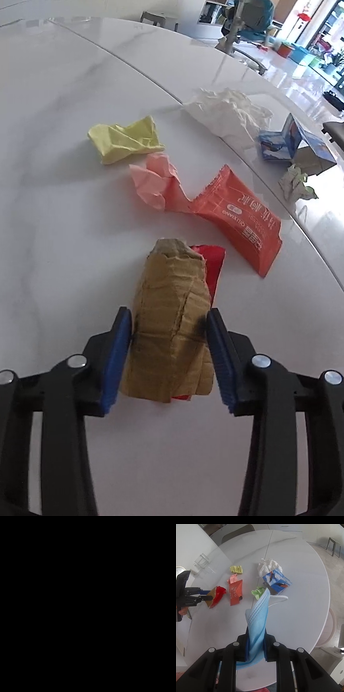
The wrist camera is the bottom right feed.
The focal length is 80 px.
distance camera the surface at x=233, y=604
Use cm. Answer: 24.2 cm.
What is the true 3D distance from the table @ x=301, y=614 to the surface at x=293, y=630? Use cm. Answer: 4.4 cm.
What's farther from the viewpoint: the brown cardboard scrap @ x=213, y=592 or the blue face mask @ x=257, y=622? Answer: The brown cardboard scrap.
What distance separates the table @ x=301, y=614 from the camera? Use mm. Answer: 174 mm.
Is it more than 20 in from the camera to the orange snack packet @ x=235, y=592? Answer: Nope.
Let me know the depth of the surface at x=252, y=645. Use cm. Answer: 8.5 cm.
